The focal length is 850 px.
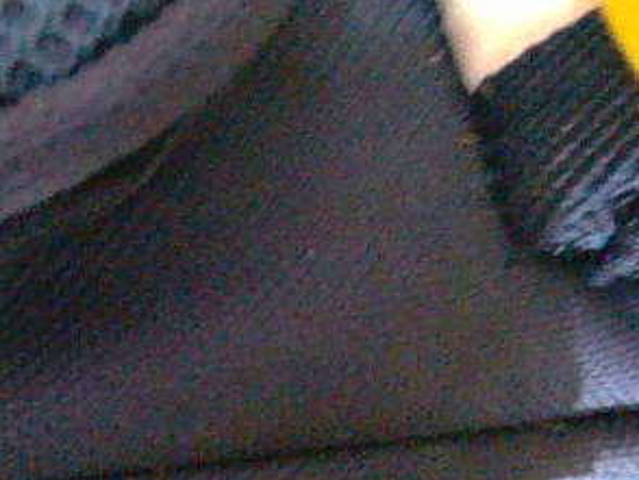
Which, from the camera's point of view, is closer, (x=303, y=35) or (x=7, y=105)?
(x=7, y=105)

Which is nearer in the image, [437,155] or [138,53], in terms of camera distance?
[138,53]

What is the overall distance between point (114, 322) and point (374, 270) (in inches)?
0.86

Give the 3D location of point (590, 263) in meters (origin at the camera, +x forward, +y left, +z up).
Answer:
(0.077, -0.023, -0.002)

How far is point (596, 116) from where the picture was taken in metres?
0.069

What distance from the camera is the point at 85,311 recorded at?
2.50 inches

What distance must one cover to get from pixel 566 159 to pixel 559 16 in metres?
0.011

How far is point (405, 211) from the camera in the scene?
0.242ft

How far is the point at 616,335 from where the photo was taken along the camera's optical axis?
7.8 cm

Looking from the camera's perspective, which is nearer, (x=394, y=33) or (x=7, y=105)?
(x=7, y=105)

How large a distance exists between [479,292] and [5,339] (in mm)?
39

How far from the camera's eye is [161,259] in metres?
0.066

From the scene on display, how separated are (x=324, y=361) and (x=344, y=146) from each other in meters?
0.018

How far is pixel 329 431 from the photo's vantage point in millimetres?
68

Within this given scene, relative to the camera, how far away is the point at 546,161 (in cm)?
7.1

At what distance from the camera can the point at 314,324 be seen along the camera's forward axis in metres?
0.068

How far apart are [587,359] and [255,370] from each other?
31mm

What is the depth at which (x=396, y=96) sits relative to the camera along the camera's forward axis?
76 mm

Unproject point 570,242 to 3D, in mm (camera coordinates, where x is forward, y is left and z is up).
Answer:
(74, -21, 0)

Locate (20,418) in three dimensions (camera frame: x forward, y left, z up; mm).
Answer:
(59, 22, -13)
